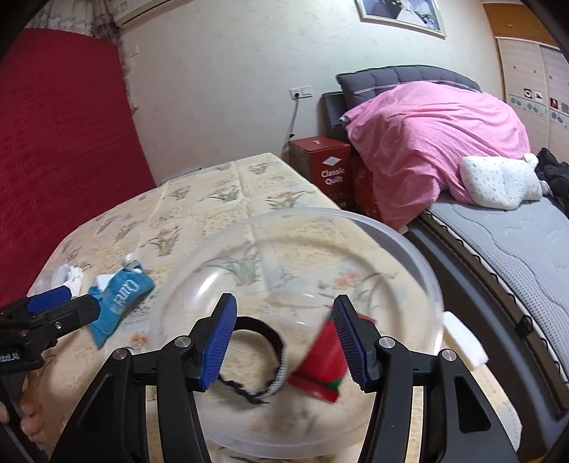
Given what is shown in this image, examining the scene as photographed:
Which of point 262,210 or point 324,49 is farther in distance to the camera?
point 324,49

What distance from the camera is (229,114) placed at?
1551 mm

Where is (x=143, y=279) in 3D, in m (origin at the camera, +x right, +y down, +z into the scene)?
(-0.150, 0.050, 0.199)

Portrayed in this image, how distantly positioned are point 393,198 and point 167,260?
37.27 inches

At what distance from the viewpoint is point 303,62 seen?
4.574 ft

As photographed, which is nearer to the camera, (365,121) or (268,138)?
(365,121)

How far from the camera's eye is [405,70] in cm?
126.4

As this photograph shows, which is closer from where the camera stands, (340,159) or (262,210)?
(262,210)

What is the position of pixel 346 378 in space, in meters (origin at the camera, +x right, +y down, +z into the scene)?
(0.041, 0.095, 0.119)

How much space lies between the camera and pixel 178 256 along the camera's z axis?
270mm

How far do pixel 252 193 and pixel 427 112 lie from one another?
97.7 cm

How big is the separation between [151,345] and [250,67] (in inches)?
72.19

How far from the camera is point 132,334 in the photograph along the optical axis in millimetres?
172

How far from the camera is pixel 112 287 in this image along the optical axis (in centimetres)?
17.7

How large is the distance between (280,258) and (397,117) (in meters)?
0.967

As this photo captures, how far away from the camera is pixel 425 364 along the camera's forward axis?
0.061 m

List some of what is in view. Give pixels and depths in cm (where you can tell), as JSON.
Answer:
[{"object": "black band", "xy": [260, 331]}, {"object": "clear bowl", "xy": [403, 240]}, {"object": "red packet", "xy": [324, 364], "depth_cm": 12.3}]

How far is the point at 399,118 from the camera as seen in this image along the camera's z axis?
82.0 cm
